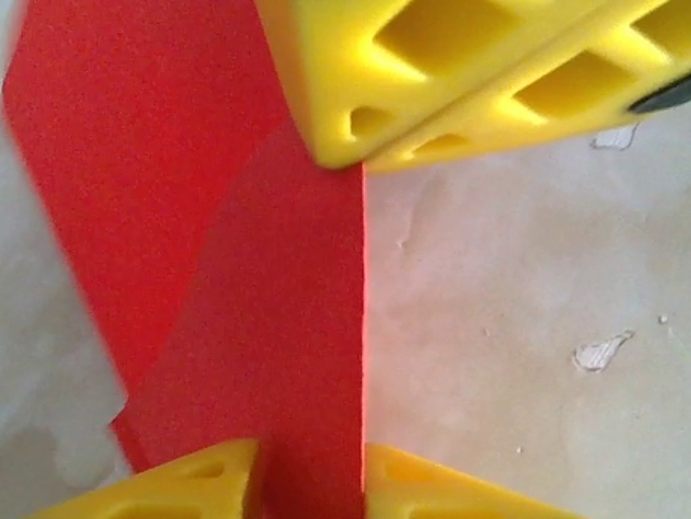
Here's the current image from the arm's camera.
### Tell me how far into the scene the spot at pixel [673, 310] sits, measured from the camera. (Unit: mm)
125

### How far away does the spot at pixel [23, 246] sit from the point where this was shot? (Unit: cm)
14.9

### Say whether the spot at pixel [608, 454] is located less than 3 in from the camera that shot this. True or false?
False

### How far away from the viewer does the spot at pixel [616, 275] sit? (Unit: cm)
12.8

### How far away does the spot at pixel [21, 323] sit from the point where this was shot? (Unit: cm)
14.1

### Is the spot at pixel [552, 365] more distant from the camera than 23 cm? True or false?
False

